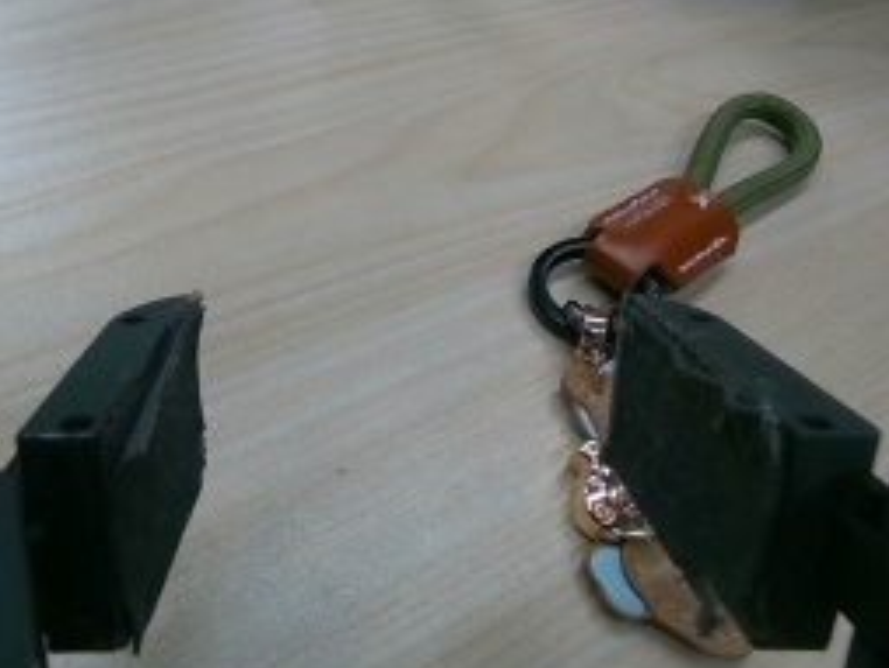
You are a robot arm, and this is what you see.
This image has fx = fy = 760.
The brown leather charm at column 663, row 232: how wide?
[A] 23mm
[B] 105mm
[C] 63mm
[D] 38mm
A
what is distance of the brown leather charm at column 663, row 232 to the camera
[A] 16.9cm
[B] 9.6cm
A
